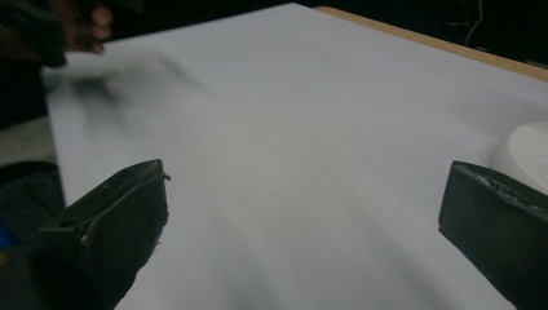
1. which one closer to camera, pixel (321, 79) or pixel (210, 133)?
Pixel (210, 133)
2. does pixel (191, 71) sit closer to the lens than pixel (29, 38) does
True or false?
False
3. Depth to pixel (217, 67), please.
Around 39.0 centimeters
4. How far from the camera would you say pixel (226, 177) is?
Around 23.3 centimeters
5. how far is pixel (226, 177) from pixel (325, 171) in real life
Around 8.2 centimeters
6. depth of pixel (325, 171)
Around 23.6 centimeters
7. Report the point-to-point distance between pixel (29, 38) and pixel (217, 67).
Around 20.6 centimeters
